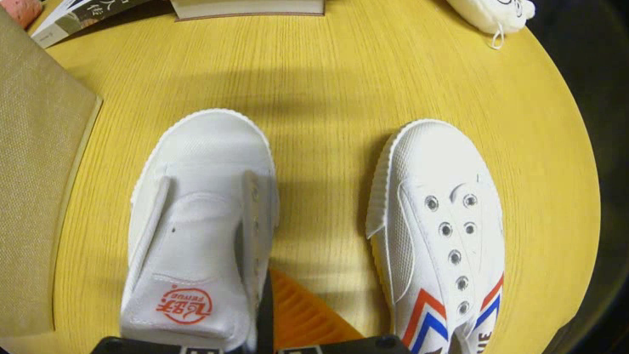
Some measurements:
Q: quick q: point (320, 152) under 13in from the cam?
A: Yes.
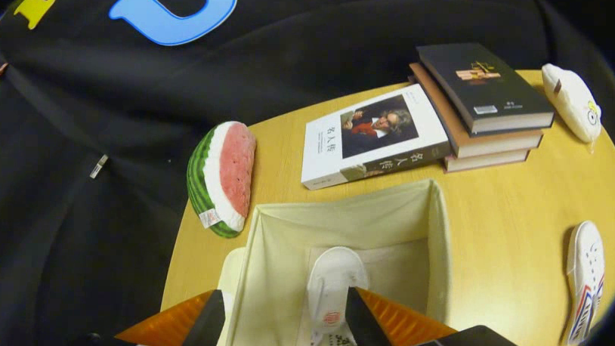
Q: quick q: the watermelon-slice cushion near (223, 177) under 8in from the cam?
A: No.
